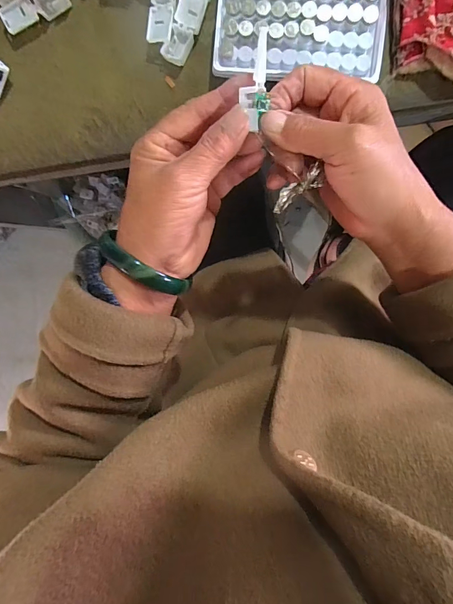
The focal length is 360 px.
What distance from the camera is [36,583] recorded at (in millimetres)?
151

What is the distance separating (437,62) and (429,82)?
0.052 ft

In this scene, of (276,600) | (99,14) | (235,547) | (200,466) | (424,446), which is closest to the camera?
(276,600)

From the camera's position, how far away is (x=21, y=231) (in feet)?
3.35

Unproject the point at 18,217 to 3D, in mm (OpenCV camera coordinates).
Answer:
(-391, -160, 697)

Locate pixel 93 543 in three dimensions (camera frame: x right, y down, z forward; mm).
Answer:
(-58, 107, 165)

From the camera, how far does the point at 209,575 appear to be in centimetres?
14.5

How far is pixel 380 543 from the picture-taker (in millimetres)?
125

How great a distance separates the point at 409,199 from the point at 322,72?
3.75 inches

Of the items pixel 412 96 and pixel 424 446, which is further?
pixel 412 96

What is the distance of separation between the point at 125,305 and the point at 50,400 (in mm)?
87

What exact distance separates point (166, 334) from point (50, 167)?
0.640 ft

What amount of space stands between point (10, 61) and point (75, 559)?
0.36 metres

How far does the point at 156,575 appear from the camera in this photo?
15.9 centimetres

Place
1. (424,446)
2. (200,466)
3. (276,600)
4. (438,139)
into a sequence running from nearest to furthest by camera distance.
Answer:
(276,600) < (424,446) < (200,466) < (438,139)

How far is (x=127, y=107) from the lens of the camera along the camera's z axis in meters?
0.31

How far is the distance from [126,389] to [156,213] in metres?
0.12

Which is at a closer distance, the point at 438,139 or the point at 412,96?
the point at 412,96

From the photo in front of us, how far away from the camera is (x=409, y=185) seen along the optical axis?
201 mm

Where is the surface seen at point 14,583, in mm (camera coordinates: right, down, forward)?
(-83, 111, 150)

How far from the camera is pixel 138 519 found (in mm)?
177

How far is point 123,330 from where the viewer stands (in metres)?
0.24

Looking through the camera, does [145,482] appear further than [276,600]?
Yes
